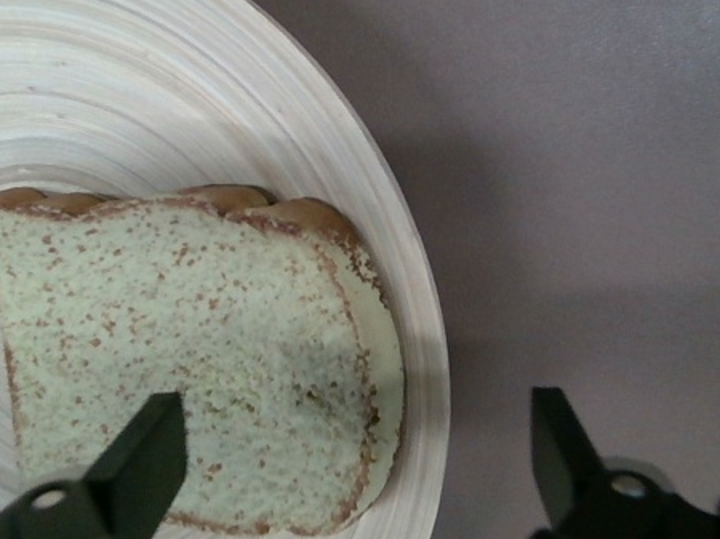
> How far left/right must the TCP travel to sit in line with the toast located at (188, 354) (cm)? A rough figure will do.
left by 5 centimetres
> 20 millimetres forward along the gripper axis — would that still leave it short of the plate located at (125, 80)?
yes
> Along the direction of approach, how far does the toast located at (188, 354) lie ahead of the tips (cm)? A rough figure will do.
3 centimetres
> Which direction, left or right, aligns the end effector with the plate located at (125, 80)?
left
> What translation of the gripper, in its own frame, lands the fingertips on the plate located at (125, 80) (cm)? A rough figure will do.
left by 8 centimetres / up by 9 centimetres / forward by 5 centimetres
